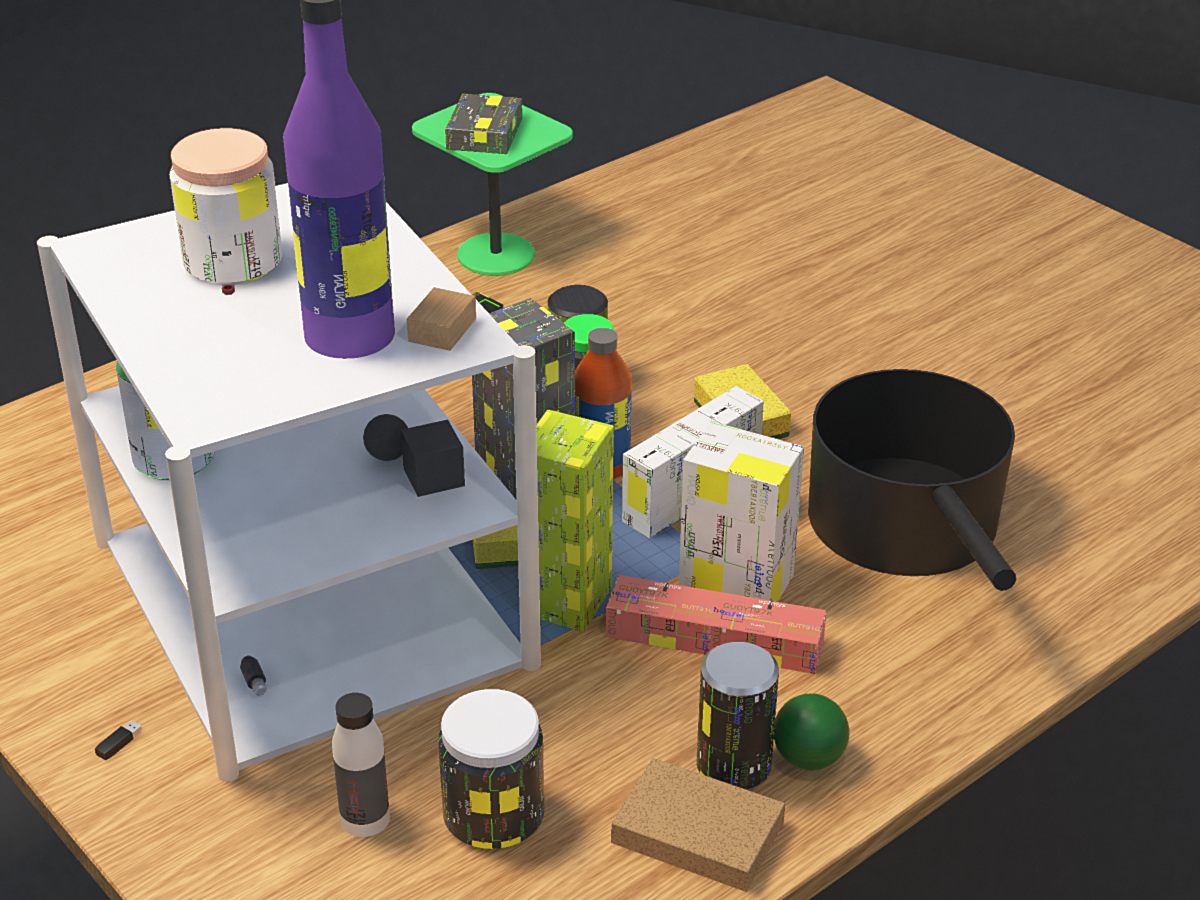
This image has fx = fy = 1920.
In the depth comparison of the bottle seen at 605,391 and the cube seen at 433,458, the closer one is the cube.
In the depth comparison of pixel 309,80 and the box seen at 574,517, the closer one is pixel 309,80.
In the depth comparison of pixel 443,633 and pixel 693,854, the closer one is pixel 693,854.
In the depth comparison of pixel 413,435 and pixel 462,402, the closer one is pixel 413,435.
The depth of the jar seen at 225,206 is 5.3 feet.
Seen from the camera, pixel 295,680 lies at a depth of 5.8 feet.
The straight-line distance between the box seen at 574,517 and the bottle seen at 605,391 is 0.8 feet.
